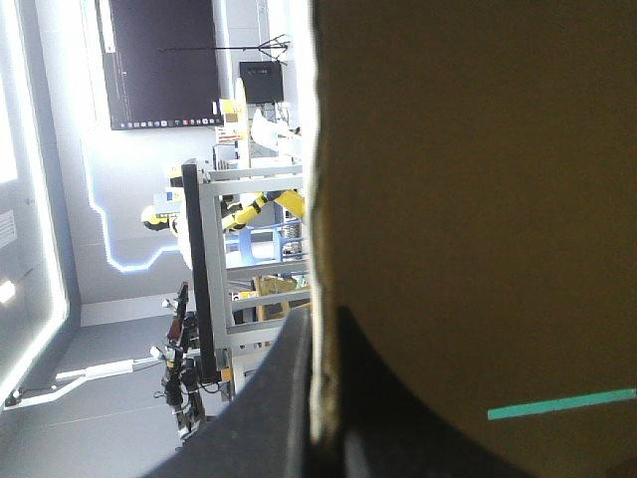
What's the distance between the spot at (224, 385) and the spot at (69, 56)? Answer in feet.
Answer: 13.8
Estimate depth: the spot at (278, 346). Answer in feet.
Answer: 0.3
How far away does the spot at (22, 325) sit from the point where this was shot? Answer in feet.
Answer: 14.2
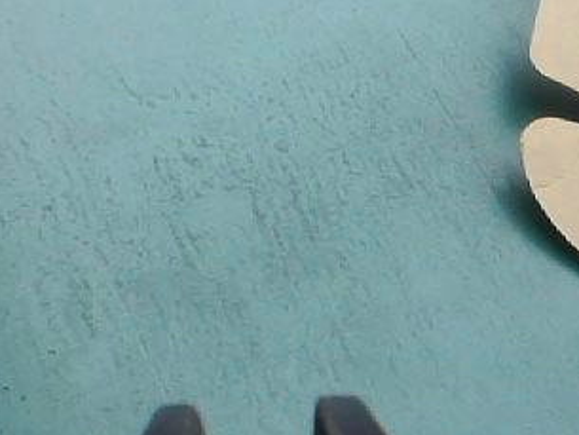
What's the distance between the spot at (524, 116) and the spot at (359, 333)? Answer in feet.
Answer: 0.7
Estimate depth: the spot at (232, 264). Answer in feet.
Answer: 1.8
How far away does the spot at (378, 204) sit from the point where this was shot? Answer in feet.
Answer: 1.9
